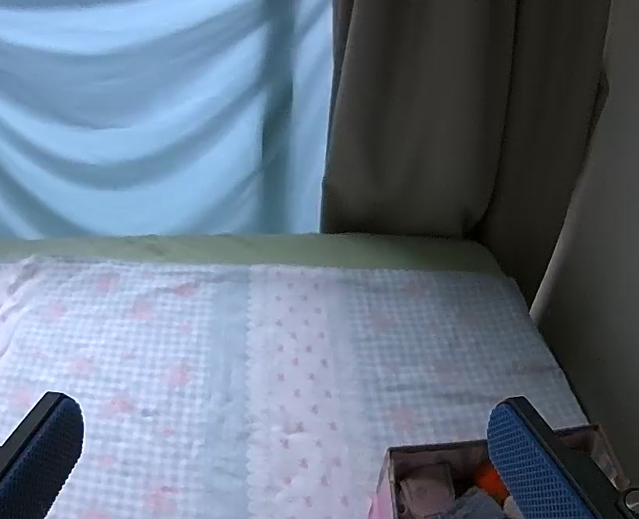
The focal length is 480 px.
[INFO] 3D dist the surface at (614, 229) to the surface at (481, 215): 12.5 inches.
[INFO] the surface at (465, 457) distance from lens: 22.1 inches.
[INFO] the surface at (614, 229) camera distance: 33.4 inches.
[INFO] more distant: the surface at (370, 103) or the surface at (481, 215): The surface at (481, 215).
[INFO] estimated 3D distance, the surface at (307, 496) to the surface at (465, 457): 8.4 inches.
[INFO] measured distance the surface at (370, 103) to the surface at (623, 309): 25.4 inches.
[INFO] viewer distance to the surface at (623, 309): 32.0 inches.
